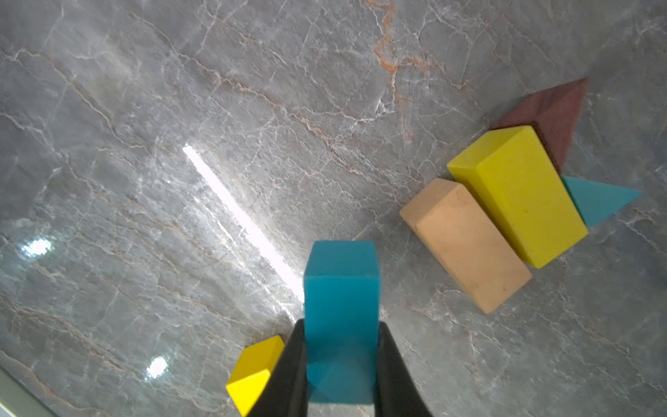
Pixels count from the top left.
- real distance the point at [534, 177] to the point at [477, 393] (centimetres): 14.4
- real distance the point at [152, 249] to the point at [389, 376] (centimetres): 14.6
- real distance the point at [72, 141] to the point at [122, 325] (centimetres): 10.3
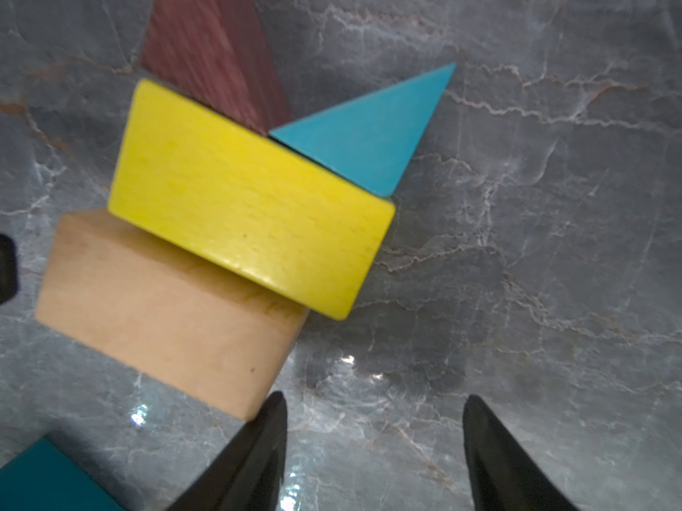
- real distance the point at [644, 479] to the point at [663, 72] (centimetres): 13.6
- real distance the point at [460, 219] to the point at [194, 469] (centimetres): 13.7
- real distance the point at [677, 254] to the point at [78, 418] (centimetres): 22.3
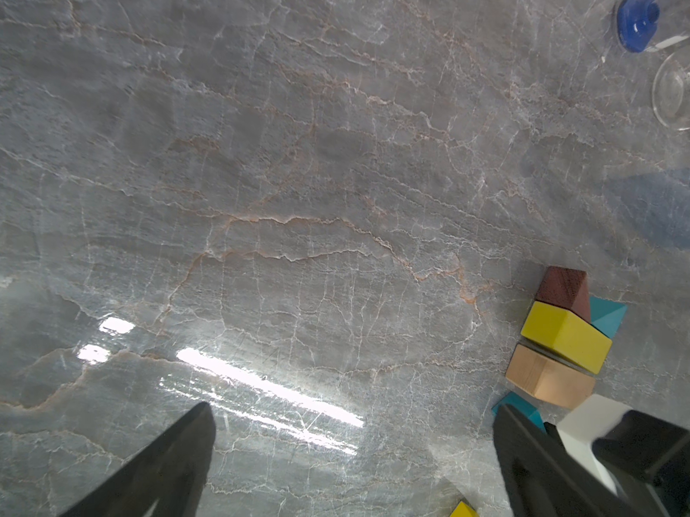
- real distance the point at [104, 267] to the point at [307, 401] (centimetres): 13.5
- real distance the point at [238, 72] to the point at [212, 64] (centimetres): 1.3
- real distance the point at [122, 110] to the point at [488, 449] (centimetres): 33.4
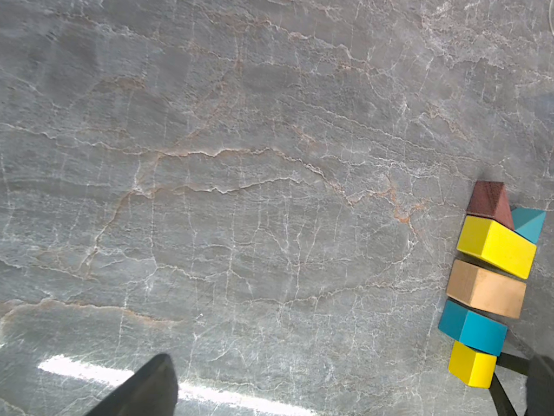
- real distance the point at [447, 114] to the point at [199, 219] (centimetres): 20.5
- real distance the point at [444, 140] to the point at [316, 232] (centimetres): 13.0
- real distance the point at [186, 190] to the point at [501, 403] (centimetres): 27.0
